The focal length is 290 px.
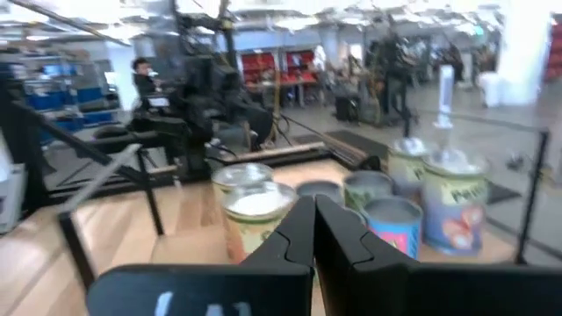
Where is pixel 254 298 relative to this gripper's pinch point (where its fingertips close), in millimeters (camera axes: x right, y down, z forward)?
(-14, -1, -73)

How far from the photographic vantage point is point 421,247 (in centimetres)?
33.3

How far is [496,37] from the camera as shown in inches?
180.72

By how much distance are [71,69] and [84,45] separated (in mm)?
449

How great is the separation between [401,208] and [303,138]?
465.3 cm

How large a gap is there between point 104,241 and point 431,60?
5.61 m

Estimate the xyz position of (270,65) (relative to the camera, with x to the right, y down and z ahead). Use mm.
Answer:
(-254, -1759, 5257)

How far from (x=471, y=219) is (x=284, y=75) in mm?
5310

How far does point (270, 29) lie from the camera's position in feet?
16.74

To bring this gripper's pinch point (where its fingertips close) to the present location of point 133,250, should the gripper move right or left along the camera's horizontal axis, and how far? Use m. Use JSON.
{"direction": "left", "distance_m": 0.254}

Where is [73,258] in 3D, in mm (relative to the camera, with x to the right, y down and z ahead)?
(-141, 65, 189)

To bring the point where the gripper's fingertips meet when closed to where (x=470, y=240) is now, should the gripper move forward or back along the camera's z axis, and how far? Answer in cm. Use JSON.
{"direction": "forward", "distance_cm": 20.0}

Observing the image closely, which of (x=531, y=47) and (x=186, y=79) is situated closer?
(x=186, y=79)

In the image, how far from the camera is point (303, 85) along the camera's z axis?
5.39 m

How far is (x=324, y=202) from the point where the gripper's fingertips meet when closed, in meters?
0.01

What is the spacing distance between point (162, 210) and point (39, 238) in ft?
0.71

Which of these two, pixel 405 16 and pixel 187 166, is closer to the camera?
pixel 187 166

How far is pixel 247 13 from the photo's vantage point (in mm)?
5015

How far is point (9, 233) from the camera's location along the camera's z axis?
1.814 ft

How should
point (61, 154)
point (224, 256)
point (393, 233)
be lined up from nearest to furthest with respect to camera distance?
1. point (393, 233)
2. point (224, 256)
3. point (61, 154)

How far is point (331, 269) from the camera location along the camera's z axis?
0.254 ft

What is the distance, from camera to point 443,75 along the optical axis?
4.92m

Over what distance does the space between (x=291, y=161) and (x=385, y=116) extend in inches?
193.77

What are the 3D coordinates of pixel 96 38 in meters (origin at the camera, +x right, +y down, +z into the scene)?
(-3.066, -2.001, 4.603)

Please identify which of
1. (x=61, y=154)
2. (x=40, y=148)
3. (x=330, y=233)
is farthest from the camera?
(x=61, y=154)

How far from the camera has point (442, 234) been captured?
315 mm

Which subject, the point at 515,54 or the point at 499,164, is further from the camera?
the point at 515,54
